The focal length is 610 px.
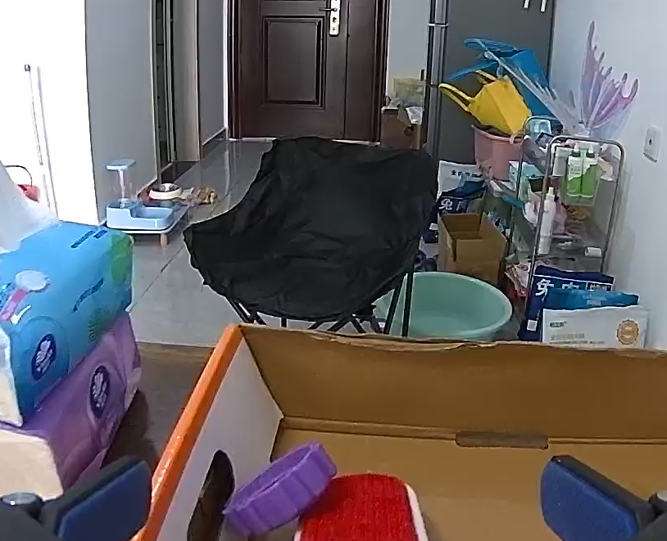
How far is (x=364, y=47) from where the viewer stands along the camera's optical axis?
4.284 meters

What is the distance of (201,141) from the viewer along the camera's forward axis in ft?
13.101

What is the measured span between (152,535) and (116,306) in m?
0.180

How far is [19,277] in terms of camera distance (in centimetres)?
27.7

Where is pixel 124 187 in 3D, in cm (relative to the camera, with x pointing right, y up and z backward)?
(-94.4, 38.5, -264.8)

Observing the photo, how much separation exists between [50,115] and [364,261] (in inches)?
67.48

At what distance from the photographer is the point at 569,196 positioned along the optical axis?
1691 millimetres

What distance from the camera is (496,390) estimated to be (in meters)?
0.342

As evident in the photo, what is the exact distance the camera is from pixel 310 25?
13.957 feet

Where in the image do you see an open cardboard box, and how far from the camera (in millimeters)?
[515,376], 336 millimeters

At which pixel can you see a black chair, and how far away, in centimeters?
(310, 232), 159.3 centimeters

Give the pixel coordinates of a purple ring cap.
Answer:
(279, 488)

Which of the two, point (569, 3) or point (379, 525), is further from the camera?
point (569, 3)

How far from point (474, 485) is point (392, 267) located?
108.5 cm

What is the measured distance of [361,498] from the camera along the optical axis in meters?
0.261

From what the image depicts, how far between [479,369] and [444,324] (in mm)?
1467

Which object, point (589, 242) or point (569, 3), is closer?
point (589, 242)

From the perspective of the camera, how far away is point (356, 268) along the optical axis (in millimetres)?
1449

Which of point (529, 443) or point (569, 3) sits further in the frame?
point (569, 3)

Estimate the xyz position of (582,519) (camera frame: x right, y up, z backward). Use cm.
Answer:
(5.1, -5.0, -11.1)
